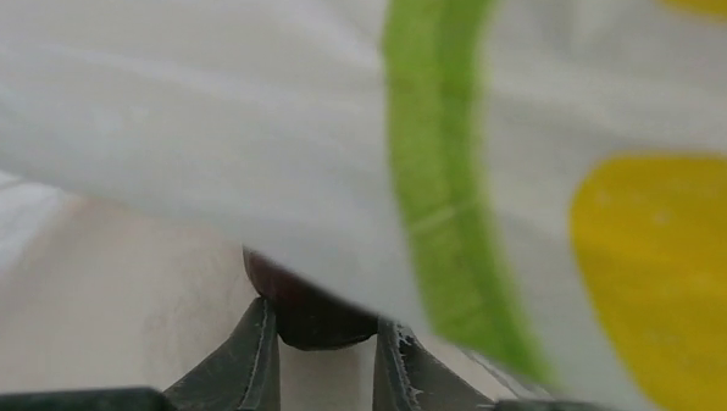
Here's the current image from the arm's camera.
Pick the nearer of point (89, 382) and point (371, 332).

Point (371, 332)

Tell me how far it is between point (20, 250) and point (105, 306).

1.4 in

How do point (20, 250) and point (282, 366) compare, which is closer to the camera?

Point (282, 366)

I want to know how far point (42, 245) is from point (371, 332).

4.6 in

